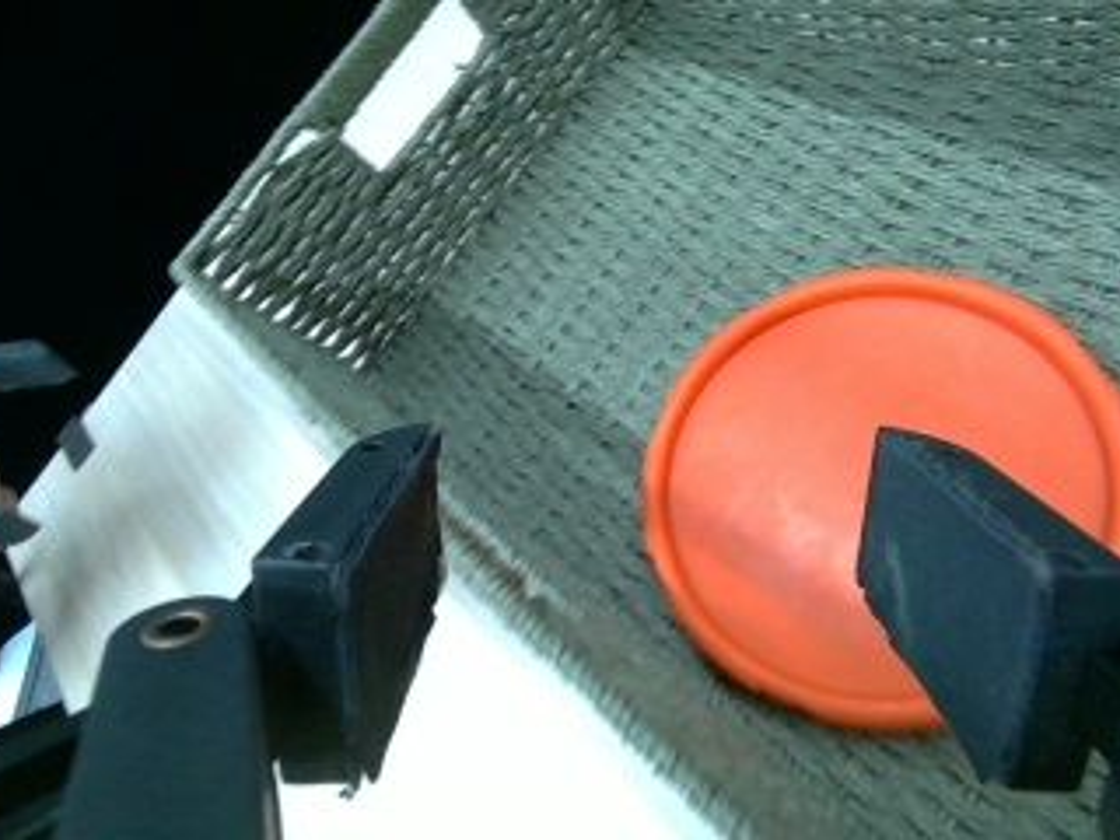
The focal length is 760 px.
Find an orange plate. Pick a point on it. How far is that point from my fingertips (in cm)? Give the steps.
Where the fingertips would meet: pixel (636, 464), depth ≈ 11.2 cm
Orange plate: pixel (908, 348), depth ≈ 25.3 cm
Forward = object depth − fingertip depth = 25.3 − 11.2 = 14.1 cm
Right of the fingertips ≈ 10.2 cm
Down from the fingertips ≈ -3.0 cm
Total distance = √(forward² + right² + down²) = √(14.1² + 10.2² + (-3.0)²) = 17.7 cm
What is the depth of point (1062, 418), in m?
0.226
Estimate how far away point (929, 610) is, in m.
0.085
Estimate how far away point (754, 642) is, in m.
0.243
